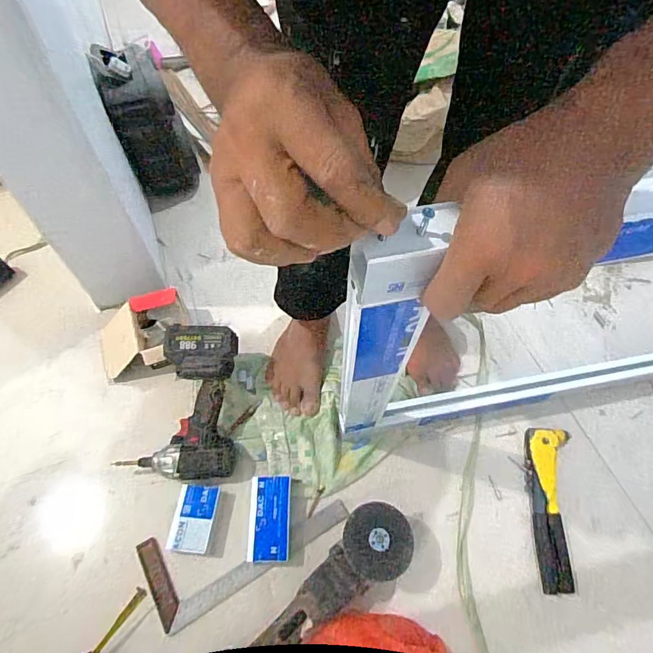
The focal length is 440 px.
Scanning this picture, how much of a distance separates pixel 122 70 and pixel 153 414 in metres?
0.667

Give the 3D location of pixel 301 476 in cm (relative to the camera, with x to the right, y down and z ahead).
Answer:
(-4.2, 25.3, 76.2)

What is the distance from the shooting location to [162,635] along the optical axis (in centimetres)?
64.2

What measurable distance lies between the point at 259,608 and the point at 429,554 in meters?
0.267

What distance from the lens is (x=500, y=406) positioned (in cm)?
82.0

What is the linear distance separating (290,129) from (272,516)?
2.046 feet

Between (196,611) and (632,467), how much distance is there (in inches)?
30.09

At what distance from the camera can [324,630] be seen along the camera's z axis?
1.966ft

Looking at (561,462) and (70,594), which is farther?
(561,462)

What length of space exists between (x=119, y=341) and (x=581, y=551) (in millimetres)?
849

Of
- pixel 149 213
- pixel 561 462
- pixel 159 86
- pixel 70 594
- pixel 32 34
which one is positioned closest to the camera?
pixel 32 34

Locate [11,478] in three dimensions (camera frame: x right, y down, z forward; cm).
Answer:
(-52.9, 25.5, 76.8)

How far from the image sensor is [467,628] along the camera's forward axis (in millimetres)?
648

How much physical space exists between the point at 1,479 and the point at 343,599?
1.963 ft

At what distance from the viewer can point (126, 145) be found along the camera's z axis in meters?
0.930

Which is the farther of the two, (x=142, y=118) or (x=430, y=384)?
(x=142, y=118)

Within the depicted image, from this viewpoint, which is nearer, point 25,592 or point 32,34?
point 32,34

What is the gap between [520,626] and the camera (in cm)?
64.9

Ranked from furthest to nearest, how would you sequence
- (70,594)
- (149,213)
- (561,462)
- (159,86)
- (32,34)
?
(149,213)
(159,86)
(561,462)
(70,594)
(32,34)

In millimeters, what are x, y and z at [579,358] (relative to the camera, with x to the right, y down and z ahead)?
(517, 65, 901)

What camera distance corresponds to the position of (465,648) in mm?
633

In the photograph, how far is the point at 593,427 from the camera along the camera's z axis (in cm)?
80.7

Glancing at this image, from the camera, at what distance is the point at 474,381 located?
85.4 centimetres
